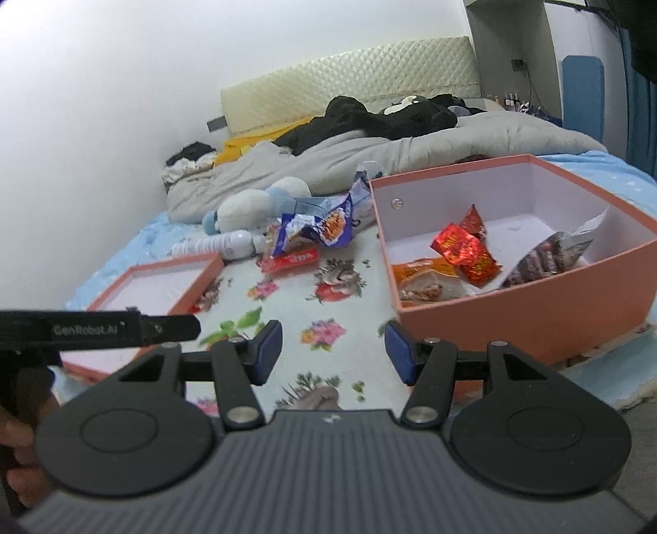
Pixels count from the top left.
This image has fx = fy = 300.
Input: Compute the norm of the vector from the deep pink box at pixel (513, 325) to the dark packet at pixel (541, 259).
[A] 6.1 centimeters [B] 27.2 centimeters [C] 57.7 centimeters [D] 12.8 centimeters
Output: D
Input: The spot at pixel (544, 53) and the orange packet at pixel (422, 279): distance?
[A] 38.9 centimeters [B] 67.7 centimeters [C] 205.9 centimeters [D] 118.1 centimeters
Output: C
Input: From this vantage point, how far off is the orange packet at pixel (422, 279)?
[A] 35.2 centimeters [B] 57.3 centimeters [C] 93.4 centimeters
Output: A
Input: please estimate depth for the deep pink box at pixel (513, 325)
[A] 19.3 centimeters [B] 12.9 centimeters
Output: A
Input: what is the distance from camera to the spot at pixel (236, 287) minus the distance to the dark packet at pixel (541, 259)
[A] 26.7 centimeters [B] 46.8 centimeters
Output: A
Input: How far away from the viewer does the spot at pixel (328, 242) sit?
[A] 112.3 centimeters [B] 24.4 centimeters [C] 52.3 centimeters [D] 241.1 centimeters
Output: C
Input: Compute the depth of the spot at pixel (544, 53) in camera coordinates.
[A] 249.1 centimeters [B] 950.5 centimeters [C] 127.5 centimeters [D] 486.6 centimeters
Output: C
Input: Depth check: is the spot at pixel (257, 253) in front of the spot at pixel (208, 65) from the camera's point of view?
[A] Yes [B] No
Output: A
